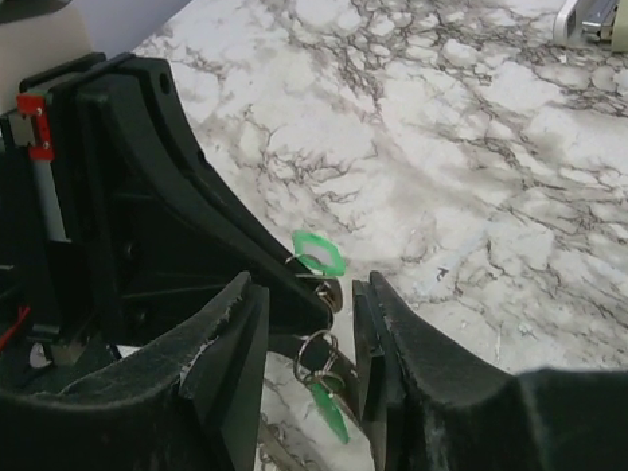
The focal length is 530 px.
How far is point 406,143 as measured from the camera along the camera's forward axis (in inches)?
16.01

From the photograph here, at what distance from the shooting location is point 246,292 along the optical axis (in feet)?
0.419

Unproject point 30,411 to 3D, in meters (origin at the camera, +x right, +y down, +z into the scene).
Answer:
(-0.022, 0.014, 0.042)

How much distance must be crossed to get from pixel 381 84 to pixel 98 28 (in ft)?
1.388

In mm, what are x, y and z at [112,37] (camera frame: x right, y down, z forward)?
(-264, -260, 686)

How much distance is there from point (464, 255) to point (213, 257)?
0.199 meters

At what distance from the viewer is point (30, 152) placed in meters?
0.160

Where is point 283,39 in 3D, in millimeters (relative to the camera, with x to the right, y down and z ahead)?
(-32, -204, 543)

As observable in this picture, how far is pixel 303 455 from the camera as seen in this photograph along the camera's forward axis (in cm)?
31.8

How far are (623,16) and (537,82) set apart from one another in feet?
0.228

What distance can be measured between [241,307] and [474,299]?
235mm

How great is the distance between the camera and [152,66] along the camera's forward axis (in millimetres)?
186

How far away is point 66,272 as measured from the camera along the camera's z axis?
0.183m

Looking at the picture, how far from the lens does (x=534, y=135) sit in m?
0.364

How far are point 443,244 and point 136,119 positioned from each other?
23.5 centimetres

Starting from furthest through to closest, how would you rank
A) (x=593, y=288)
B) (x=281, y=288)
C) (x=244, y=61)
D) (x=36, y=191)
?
(x=244, y=61) > (x=593, y=288) > (x=281, y=288) > (x=36, y=191)

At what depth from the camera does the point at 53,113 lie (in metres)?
0.153

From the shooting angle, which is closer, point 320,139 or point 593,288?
point 593,288

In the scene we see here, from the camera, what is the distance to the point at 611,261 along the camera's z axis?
30.1 cm

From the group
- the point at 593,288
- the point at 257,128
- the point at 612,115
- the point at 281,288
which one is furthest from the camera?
the point at 257,128

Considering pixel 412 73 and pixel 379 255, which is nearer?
pixel 379 255

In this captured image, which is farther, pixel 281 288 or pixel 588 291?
pixel 588 291
